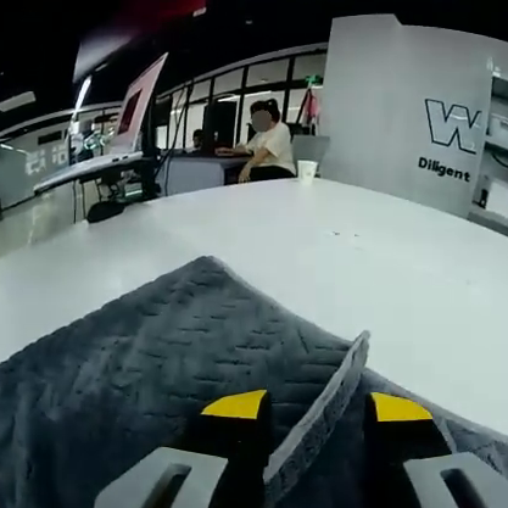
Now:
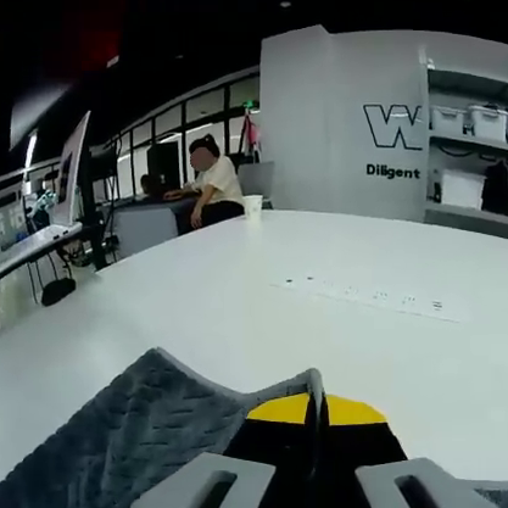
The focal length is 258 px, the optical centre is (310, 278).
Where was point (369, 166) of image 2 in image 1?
[422, 159]
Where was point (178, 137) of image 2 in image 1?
[236, 98]
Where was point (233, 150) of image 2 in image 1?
[290, 120]
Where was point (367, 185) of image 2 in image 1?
[417, 177]
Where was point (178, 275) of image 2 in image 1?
[230, 213]
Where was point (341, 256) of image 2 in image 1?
[386, 225]
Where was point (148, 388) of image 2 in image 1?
[194, 285]
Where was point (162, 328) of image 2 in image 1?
[212, 248]
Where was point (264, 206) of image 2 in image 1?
[316, 175]
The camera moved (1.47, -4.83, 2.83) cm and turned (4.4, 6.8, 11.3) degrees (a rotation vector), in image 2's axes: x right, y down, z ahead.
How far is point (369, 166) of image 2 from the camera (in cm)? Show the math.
Same point in image 1: (422, 159)
Lens distortion: too large to triangulate
Depth by eye ≈ 230.7 cm
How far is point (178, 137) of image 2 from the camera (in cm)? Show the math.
Same point in image 1: (236, 98)
Lens distortion: too large to triangulate
Depth by eye ≈ 357.8 cm
